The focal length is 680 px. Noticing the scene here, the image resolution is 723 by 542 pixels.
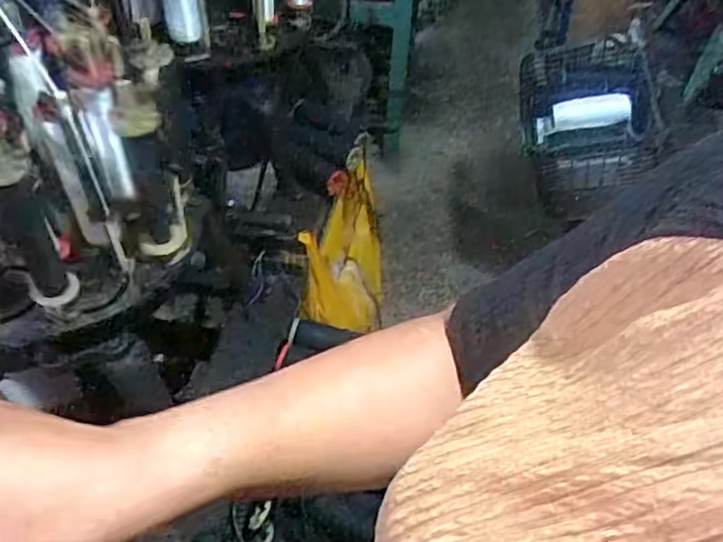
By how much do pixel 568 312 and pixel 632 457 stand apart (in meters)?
0.087

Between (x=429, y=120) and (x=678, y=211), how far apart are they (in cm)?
102.2

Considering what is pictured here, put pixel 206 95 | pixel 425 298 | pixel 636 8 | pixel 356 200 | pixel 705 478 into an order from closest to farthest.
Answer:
pixel 705 478 < pixel 206 95 < pixel 356 200 < pixel 636 8 < pixel 425 298

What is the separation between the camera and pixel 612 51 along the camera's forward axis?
4.197 ft

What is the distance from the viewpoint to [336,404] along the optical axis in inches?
14.11

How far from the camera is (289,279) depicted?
951 millimetres

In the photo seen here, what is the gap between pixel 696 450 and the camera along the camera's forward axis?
21.0 cm

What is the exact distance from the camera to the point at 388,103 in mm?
1877

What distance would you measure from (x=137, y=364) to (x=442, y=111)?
1.561 meters

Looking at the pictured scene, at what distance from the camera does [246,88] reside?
999 mm

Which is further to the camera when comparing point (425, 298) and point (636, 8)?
point (425, 298)

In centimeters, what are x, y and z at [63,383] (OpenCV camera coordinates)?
(-30.3, 11.5, 69.4)

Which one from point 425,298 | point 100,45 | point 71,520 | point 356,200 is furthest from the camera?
point 425,298

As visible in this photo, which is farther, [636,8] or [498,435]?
[636,8]

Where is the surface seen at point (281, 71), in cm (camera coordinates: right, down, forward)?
(-12.0, -29.8, 101.9)

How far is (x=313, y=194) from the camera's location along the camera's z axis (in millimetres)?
1041

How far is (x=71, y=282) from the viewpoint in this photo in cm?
63.5

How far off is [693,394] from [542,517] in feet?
0.221

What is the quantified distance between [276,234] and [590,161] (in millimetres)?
616

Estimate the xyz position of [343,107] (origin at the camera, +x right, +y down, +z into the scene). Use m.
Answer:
(-0.030, -0.280, 1.169)

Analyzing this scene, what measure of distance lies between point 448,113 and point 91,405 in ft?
5.255

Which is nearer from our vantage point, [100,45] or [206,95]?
[100,45]

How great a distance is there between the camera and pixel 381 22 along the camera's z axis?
1697mm
